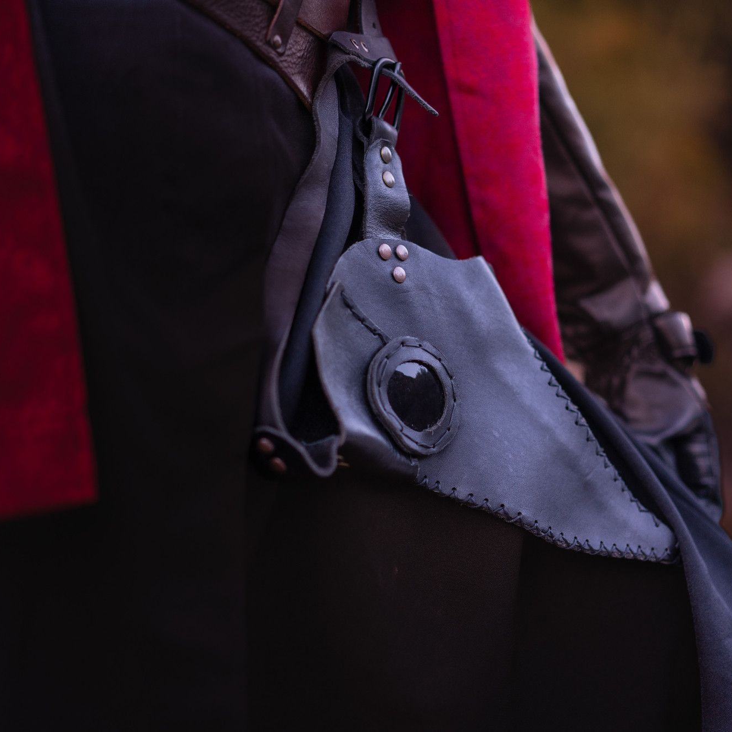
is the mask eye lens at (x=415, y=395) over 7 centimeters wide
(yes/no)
no
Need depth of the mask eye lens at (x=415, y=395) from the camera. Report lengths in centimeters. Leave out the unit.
76.7
